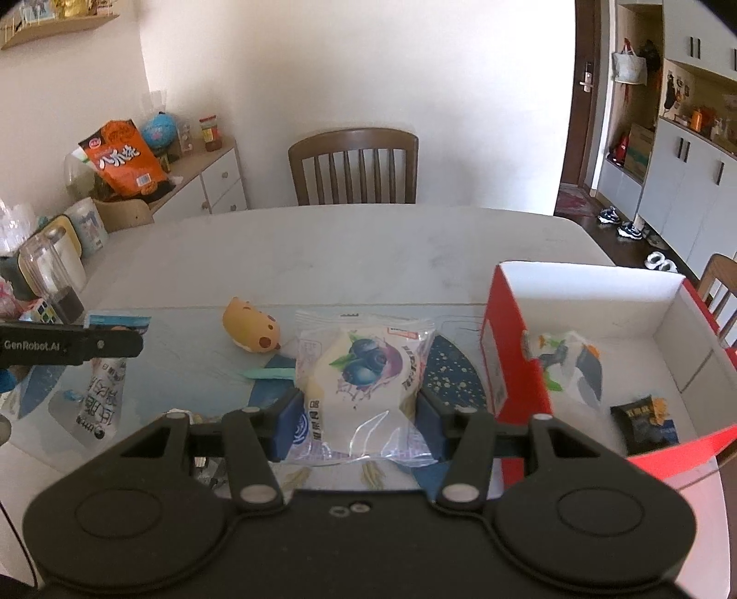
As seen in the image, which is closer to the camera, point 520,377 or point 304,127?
point 520,377

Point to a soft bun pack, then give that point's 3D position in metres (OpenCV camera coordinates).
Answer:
[363, 373], at (0.002, 0.024, 0.135)

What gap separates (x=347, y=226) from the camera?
23.63 inches

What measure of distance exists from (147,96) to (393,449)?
1525 millimetres

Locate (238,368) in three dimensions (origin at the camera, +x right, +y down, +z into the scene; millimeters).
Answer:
(-141, 63, 381)

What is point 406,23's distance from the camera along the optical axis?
2.726 feet

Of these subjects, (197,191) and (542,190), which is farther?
(542,190)

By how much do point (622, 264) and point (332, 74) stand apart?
6.593 feet

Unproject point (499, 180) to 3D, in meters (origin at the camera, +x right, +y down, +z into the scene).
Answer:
(0.549, -0.526, 1.201)

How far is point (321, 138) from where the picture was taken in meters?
1.060

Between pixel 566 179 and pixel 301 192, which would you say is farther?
pixel 566 179

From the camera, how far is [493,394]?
324 mm

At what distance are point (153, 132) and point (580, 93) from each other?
10.130 feet

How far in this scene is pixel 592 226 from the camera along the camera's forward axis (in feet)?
6.818

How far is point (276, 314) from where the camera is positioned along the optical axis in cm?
44.4

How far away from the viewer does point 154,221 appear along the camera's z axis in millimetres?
742

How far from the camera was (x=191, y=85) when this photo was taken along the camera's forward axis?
989mm

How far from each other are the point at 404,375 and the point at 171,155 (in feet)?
4.552
